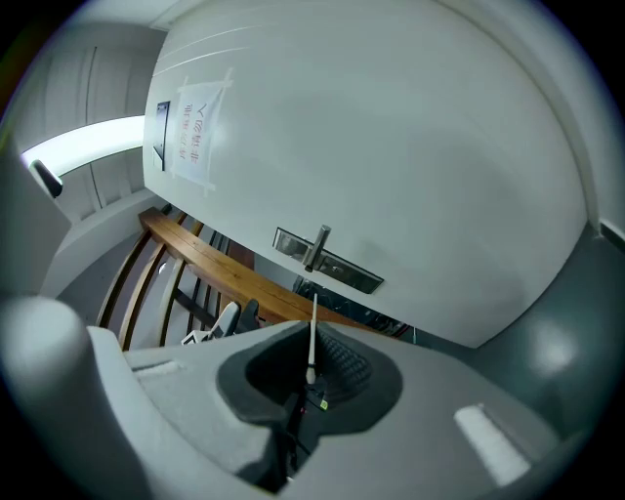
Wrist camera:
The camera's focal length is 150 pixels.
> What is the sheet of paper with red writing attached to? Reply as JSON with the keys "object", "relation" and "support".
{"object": "sheet of paper with red writing", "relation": "on", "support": "white door"}
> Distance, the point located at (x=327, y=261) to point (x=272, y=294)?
About 41.3 cm.
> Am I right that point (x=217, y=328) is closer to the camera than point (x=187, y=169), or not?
Yes.
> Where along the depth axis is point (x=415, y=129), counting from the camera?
About 19.5 cm.
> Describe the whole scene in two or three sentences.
A fisheye camera looks at a large white door with a silver lever handle and a taped-up paper sign in red characters. A brown wooden rail with slats is at the lower left, and a bright light shines at the far left. The grey and black parts of the gripper fill the bottom of the view.
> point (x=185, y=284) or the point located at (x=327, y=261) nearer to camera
The point located at (x=327, y=261).
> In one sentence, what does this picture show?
A wide-angle view from a gripper shows a white door with a metal lever handle, a paper sign taped to it, and a wooden railing nearby.
